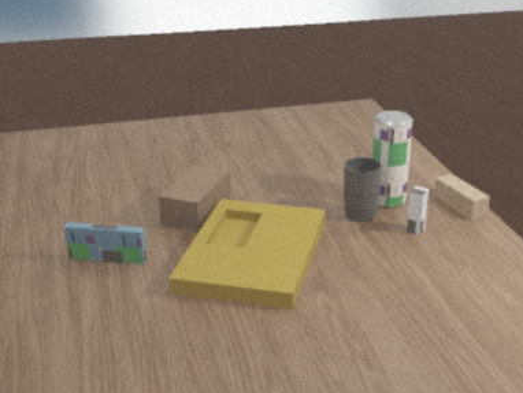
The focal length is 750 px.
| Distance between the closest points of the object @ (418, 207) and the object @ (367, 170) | 50 mm |
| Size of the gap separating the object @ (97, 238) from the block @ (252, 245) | 54 mm |
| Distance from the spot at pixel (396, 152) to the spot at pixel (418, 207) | 90 mm |
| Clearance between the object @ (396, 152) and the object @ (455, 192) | 47 mm |
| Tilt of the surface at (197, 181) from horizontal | 0° |
